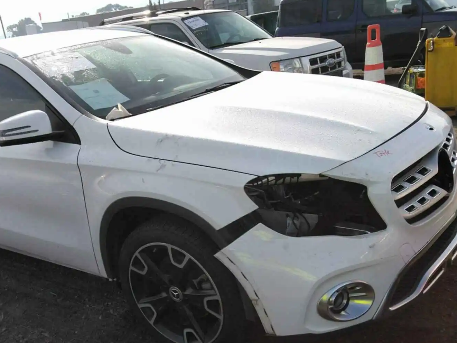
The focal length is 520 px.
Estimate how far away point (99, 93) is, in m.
3.137
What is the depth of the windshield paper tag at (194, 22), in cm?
798.2
